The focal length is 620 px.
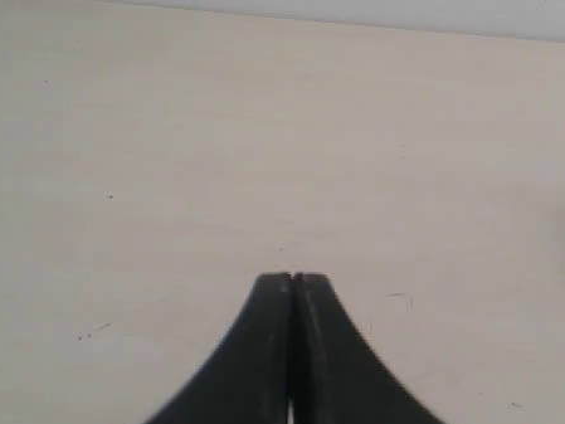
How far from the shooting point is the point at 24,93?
1.745ft

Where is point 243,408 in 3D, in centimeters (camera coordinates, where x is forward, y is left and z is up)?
(7.5, 0.4, -2.3)

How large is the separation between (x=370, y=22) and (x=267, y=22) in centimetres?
11.7

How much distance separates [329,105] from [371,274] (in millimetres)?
204

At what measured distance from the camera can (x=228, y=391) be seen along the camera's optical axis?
79 mm

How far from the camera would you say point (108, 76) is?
561mm

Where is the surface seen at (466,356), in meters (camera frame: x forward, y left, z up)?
(0.339, -0.098, -0.076)

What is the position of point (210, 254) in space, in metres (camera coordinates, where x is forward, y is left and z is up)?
(0.390, 0.045, -0.026)

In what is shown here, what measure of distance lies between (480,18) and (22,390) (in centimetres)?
57.4

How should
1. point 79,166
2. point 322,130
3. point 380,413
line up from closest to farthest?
1. point 380,413
2. point 79,166
3. point 322,130

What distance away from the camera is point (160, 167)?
0.46 metres

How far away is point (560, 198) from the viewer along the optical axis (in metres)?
0.45

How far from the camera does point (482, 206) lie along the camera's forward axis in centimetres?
43.6

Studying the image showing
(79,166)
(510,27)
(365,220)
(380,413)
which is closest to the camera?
(380,413)

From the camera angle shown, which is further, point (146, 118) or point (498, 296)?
point (146, 118)

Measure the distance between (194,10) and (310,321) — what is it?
649 millimetres

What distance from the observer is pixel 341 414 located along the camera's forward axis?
7.4 centimetres

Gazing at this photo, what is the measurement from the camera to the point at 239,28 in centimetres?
65.8

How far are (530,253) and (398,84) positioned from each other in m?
0.23

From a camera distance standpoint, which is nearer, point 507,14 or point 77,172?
point 77,172

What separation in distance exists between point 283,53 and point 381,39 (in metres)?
0.11

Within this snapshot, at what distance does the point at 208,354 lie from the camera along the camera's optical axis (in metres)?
0.34

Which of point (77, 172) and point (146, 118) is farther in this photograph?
point (146, 118)
